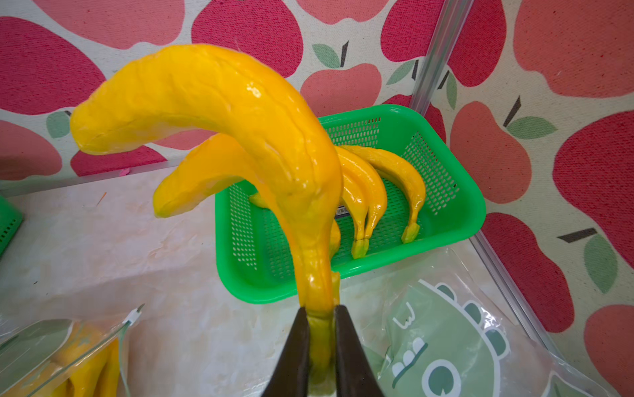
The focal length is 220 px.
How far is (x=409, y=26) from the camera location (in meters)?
0.421

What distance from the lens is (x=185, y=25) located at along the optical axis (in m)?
0.348

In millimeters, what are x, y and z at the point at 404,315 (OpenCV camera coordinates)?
(105, 130, 270)

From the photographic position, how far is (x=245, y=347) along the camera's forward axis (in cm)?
31.8

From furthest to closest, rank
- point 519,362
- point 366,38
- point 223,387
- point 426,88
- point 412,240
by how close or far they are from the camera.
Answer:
point 426,88 > point 366,38 > point 412,240 > point 223,387 > point 519,362

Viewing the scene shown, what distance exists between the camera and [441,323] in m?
0.263

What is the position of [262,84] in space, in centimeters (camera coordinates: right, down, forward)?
(-1.8, -3.4, 7.1)

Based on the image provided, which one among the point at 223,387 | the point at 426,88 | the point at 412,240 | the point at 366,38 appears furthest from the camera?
the point at 426,88

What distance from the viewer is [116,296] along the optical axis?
35.5 centimetres

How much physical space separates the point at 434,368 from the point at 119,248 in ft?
1.671

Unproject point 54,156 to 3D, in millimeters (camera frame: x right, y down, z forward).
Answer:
(-536, -81, 458)

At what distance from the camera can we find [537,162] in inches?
12.61

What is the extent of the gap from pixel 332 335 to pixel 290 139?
0.071m

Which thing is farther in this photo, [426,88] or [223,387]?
[426,88]

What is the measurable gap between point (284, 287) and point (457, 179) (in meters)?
0.296

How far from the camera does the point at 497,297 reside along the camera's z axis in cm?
34.4

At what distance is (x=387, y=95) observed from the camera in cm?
52.5

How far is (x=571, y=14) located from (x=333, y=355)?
42.0 cm

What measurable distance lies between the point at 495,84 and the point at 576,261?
26.5 cm

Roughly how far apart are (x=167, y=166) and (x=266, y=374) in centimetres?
43.7

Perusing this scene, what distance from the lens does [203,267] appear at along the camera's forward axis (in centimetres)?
37.8

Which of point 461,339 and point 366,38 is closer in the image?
point 461,339
